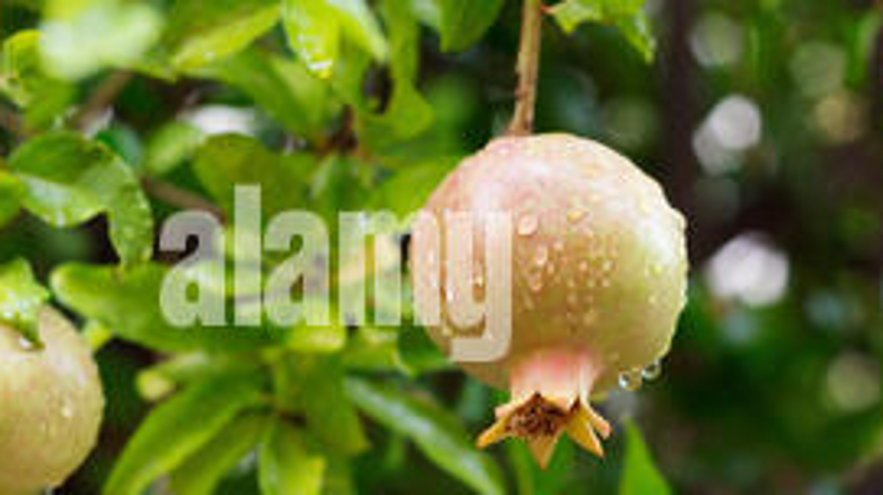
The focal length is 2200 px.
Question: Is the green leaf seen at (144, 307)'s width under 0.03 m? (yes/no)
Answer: yes

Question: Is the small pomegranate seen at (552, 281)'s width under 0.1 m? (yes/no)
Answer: yes

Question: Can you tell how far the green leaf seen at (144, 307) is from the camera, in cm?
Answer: 53.0 cm from the camera.

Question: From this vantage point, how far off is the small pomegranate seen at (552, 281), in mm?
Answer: The small pomegranate seen at (552, 281) sits about 449 mm away.

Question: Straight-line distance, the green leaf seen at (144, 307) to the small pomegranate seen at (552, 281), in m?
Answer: I get 0.121 m.

